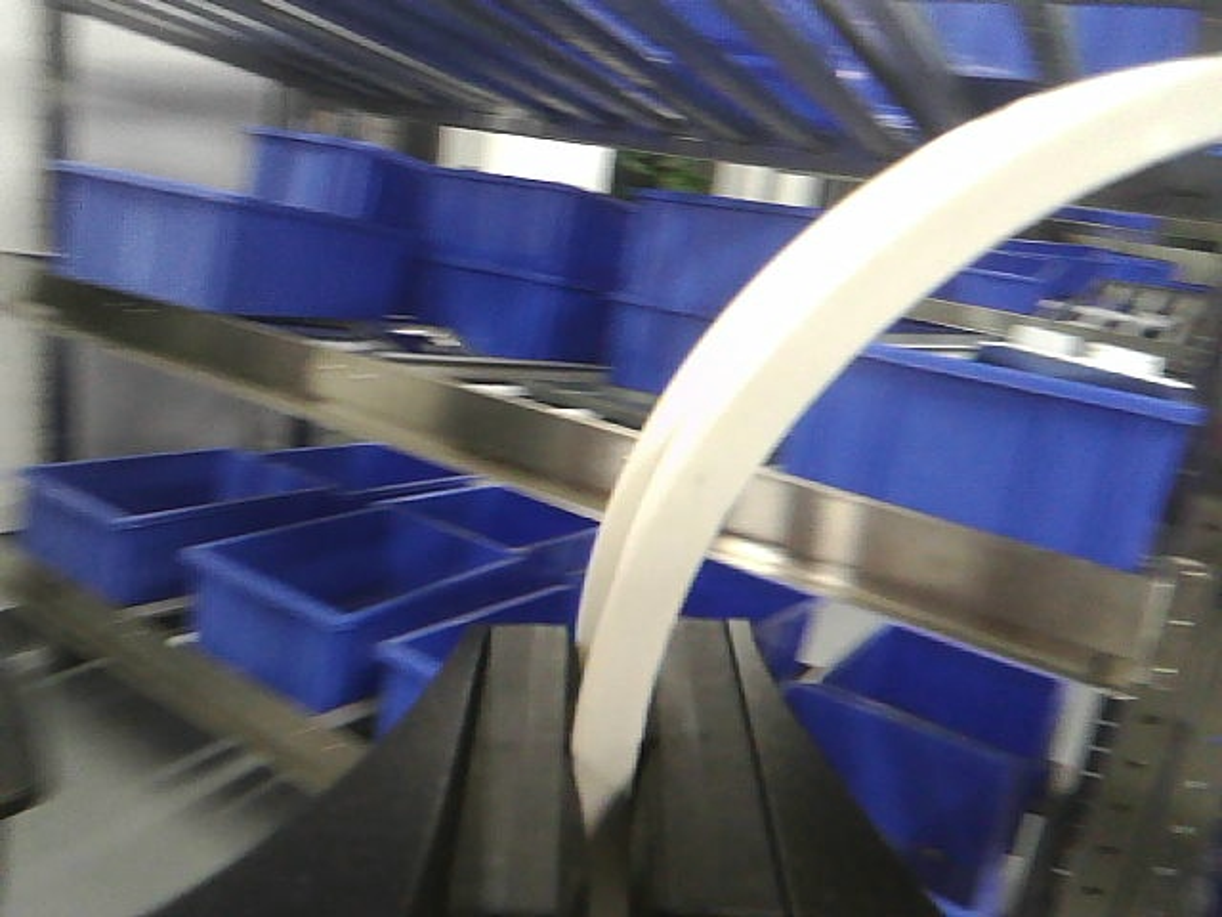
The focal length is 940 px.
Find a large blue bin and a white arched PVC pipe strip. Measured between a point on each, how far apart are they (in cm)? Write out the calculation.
Large blue bin: pixel (180, 243), depth ≈ 141.9 cm
White arched PVC pipe strip: pixel (986, 180), depth ≈ 8.3 cm
Offset across the image ≈ 68.3 cm
Depth offset = 141.9 - 8.3 = 133.6 cm
Total distance = √(offset across the image² + depth offset²) = √(68.3² + 133.6²) = 150.0 cm
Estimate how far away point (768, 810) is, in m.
0.076
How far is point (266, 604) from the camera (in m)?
1.396
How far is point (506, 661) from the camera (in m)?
0.100
